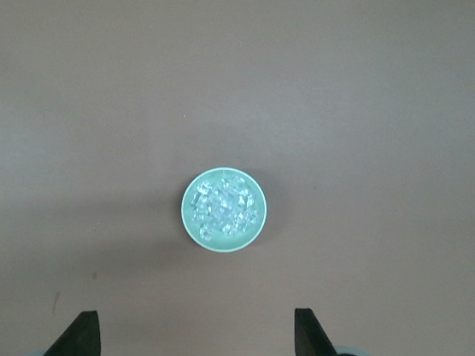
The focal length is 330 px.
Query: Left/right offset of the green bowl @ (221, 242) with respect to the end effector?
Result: 1.9cm right
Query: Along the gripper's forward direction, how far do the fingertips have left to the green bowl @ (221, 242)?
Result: about 37.6cm
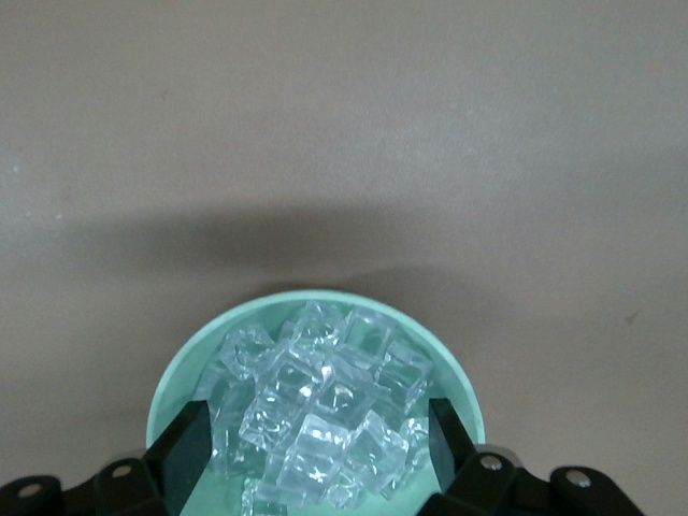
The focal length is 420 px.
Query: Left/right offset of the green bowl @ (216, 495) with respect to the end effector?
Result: 4.8cm left
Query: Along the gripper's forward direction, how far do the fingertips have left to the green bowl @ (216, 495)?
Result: about 1.8cm
